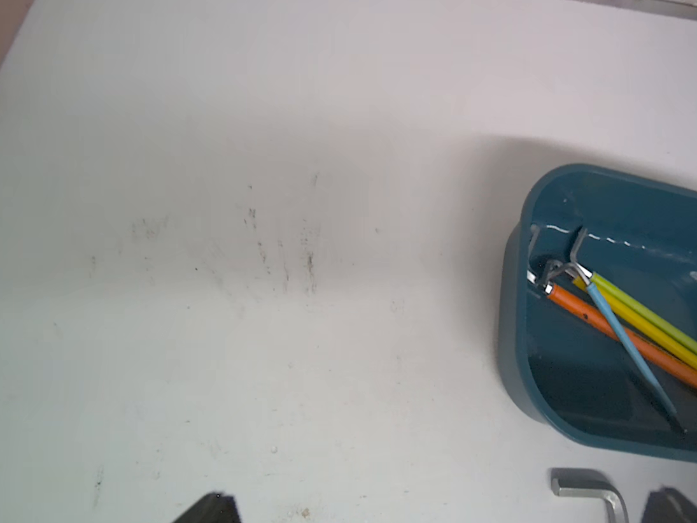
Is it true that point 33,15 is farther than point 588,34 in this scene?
No

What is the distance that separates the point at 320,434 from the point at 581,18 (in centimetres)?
42.0

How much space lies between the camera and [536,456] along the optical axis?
0.265 meters

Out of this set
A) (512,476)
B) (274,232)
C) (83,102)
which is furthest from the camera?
(83,102)

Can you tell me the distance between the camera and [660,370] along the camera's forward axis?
0.914ft

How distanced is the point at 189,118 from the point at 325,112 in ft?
0.303

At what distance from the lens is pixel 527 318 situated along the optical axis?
0.289 meters

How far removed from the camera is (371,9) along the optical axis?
371 mm

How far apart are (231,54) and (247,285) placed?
0.169 metres

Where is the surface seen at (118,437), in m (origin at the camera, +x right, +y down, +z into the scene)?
(-0.122, 0.092, 0.269)

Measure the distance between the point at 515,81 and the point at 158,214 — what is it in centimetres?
29.4

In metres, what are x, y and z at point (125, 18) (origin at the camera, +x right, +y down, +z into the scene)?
(-0.154, -0.163, 0.354)

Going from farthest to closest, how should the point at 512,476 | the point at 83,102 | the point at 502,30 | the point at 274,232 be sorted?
1. the point at 502,30
2. the point at 83,102
3. the point at 274,232
4. the point at 512,476

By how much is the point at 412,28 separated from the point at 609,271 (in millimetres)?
252

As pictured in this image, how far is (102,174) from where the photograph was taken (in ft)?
1.039

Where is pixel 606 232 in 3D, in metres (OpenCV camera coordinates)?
(0.205, -0.022, 0.306)

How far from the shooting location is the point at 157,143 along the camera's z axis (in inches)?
12.79

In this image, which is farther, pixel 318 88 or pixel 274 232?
pixel 318 88

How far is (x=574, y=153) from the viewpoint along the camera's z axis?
33.7cm

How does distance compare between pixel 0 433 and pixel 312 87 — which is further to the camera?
pixel 312 87

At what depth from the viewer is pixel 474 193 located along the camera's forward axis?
0.322 meters

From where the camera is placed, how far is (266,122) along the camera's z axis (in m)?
0.333

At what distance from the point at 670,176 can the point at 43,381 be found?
475 mm
